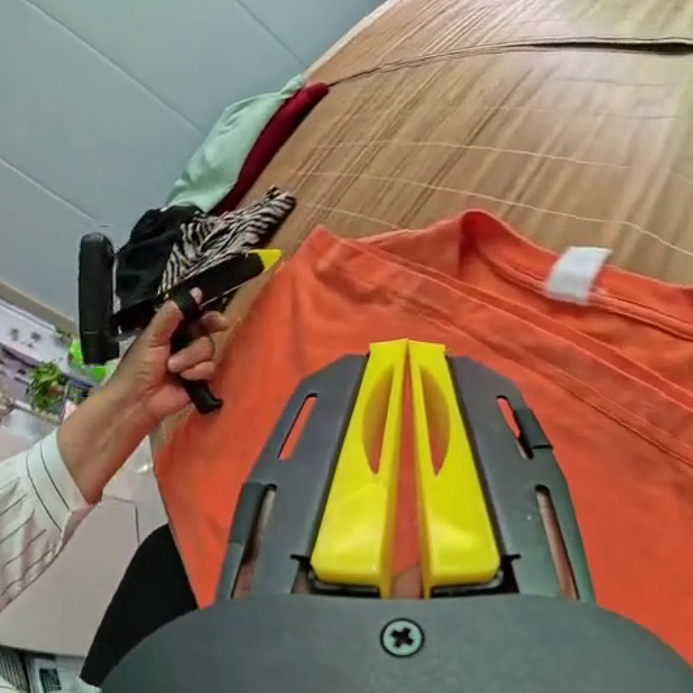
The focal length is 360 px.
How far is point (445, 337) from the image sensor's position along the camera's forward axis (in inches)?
9.26

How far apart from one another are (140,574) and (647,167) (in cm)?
65.8

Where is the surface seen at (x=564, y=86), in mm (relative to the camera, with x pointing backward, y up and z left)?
(-258, 257, -198)

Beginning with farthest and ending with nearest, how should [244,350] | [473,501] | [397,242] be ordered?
[244,350], [397,242], [473,501]

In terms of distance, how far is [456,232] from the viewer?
24.7 centimetres

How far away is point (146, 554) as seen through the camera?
1.291ft

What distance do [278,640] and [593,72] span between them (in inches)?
17.43

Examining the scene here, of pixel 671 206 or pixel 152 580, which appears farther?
pixel 152 580

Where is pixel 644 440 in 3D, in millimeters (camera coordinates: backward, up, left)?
(-132, -45, -141)

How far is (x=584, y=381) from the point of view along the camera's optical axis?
163 millimetres

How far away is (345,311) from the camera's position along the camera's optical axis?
0.314m

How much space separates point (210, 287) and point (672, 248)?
0.350m

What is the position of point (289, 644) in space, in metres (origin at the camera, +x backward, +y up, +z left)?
(-0.043, -0.043, 0.010)

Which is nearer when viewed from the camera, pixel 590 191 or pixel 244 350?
pixel 590 191

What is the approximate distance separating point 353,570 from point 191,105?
1691 millimetres

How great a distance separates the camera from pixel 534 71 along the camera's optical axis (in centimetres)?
29.6

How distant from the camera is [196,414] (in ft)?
1.343

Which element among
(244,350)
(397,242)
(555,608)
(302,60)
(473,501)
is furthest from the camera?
(302,60)

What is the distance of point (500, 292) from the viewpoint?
8.71 inches

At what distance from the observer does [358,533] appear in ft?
0.211

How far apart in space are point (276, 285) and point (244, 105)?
2.226ft

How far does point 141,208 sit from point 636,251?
1644 millimetres

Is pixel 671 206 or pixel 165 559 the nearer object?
pixel 671 206
